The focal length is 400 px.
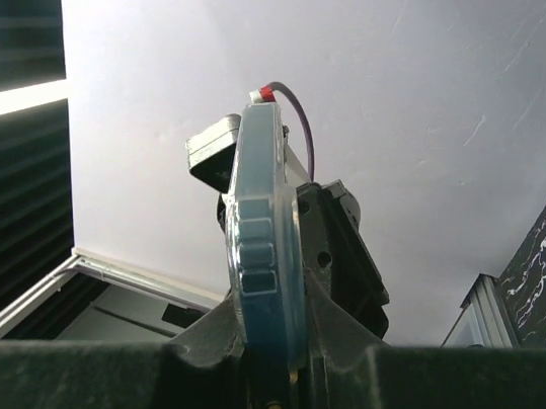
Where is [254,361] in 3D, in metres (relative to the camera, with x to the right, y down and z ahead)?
(-0.004, 0.033, 0.082)

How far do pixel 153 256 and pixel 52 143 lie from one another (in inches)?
97.95

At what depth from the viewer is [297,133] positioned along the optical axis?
2.500 feet

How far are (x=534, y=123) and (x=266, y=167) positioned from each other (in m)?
0.713

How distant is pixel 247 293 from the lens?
0.077 m

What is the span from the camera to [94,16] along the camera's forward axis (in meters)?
0.774

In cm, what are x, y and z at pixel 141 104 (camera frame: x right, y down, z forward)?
(-26.8, -20.3, 82.6)

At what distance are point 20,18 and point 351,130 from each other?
2565 mm

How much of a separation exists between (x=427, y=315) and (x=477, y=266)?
0.162 metres

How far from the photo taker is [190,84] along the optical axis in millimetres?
779

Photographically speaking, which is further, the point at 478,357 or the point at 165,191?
the point at 165,191

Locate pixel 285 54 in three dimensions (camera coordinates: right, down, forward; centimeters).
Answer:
(2.2, -26.4, 70.8)

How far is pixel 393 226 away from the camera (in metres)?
0.793

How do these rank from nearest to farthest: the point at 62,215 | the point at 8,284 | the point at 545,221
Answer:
the point at 545,221
the point at 8,284
the point at 62,215

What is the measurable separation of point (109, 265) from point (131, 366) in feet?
3.560

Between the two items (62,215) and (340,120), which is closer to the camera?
(340,120)

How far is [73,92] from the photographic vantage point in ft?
2.815

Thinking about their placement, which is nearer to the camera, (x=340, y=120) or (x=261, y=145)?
(x=261, y=145)

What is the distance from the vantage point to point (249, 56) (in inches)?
28.59

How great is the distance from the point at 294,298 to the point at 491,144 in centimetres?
71.3

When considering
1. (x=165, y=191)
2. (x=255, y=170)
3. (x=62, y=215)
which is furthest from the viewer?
(x=62, y=215)

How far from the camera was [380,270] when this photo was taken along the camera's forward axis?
2.772ft

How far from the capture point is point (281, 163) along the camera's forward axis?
96 millimetres
